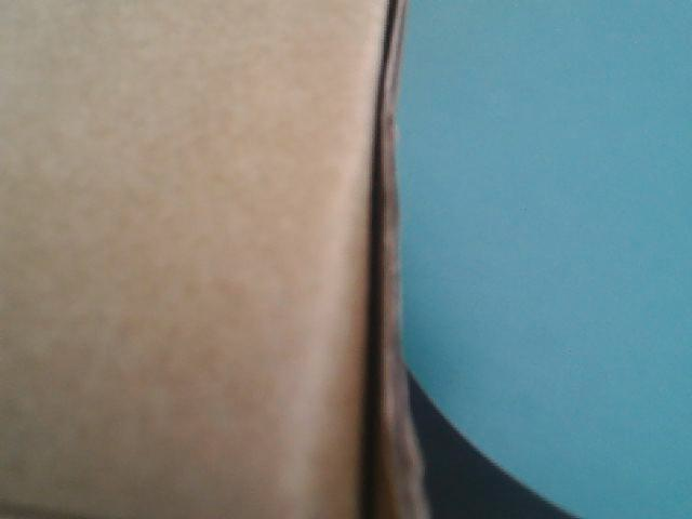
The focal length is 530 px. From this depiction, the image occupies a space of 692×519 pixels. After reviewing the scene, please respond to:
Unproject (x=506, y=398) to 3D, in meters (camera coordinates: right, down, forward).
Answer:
(0.083, 0.084, 0.276)

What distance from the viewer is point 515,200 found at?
29.1cm

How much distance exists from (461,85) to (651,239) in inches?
5.12

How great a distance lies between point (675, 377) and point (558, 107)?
6.00 inches

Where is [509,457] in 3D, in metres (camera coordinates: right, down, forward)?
(0.083, 0.113, 0.271)

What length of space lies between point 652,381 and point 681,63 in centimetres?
17.2

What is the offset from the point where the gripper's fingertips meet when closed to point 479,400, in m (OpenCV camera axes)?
(0.068, 0.053, 0.154)

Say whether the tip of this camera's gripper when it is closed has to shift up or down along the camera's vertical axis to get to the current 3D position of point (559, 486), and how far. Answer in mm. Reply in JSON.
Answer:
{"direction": "down", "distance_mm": 92}

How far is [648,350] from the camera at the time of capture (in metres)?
0.275

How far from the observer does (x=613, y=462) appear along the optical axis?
0.268m

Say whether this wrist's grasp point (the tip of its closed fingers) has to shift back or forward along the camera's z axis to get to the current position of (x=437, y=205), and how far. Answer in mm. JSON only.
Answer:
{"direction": "forward", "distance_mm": 172}

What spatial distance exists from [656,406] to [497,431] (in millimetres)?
80

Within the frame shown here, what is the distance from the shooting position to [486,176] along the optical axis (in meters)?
0.294

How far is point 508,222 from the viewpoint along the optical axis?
11.40 inches

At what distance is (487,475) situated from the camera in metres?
0.070

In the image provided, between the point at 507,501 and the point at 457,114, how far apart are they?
26.1cm

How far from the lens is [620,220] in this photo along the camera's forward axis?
0.936 feet

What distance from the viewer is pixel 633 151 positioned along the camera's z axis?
0.950 ft

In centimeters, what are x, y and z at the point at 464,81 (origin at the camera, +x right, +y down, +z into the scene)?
(6.8, -8.6, 30.3)

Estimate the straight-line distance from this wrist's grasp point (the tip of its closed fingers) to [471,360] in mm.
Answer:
174

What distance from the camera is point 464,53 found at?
30.6cm

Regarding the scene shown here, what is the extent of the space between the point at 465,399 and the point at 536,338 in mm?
49
